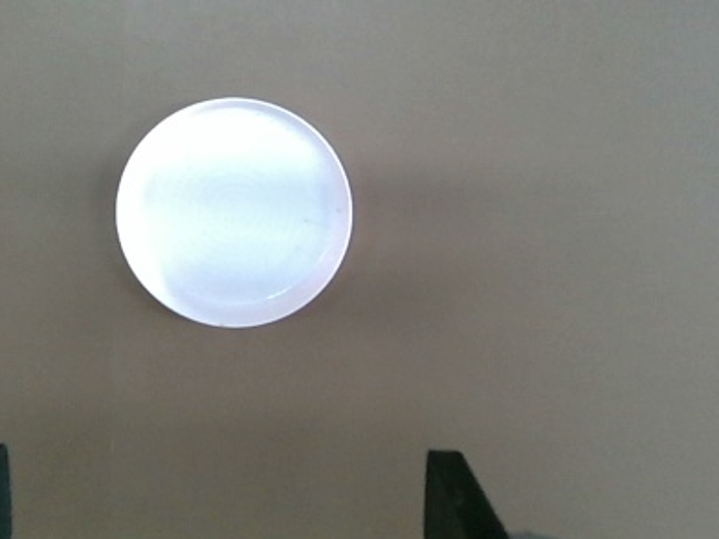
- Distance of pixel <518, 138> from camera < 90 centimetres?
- Yes
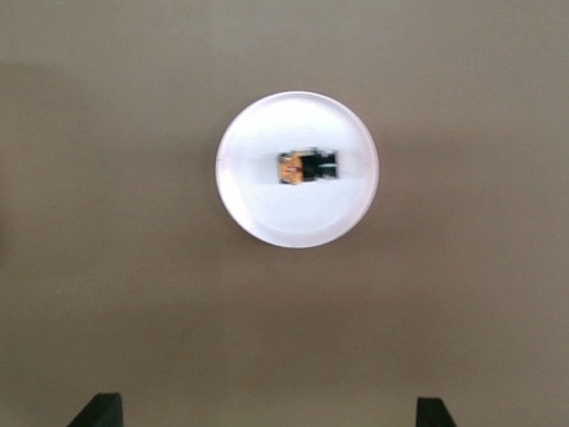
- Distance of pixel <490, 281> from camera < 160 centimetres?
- Yes
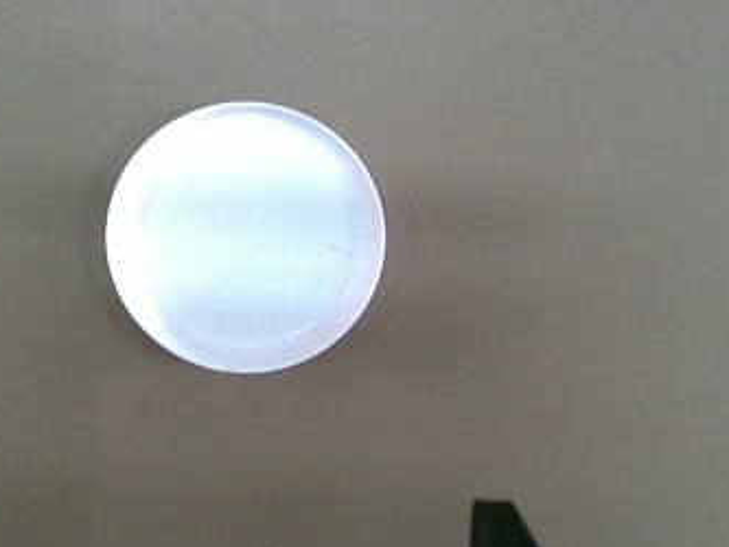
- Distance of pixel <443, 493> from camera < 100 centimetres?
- Yes
